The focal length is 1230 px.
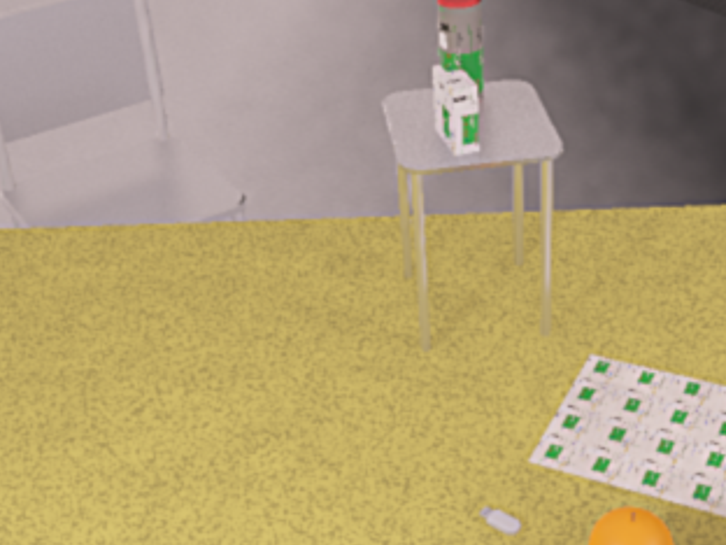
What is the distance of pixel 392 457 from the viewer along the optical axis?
1.377 metres

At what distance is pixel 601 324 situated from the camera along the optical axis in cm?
155.7

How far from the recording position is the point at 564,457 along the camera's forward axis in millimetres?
1354

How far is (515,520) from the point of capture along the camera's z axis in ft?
4.159

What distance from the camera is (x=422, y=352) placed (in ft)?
5.038

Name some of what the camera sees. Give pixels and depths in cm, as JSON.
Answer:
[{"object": "box", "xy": [457, 108], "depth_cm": 137.0}, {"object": "can", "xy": [461, 33], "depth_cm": 145.1}]

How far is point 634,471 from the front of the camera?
132.7 cm
